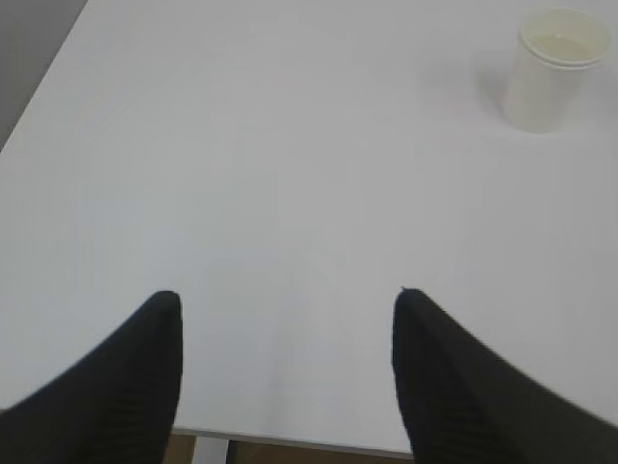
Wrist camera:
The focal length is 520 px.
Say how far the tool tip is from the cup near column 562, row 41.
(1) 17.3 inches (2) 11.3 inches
1
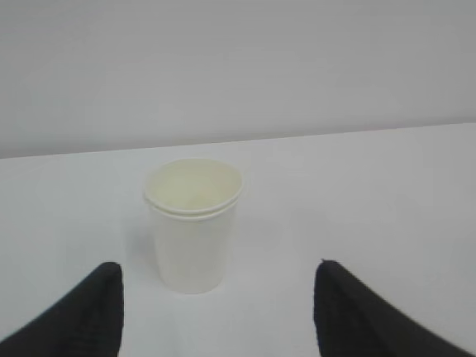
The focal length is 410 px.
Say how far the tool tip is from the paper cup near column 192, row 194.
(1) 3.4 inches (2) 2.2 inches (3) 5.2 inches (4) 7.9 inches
4
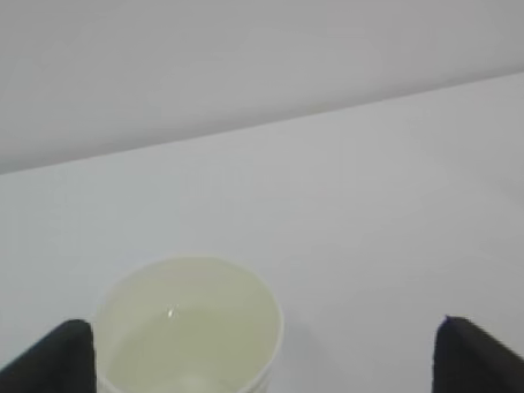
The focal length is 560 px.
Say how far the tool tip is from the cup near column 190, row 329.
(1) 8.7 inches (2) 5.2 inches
2
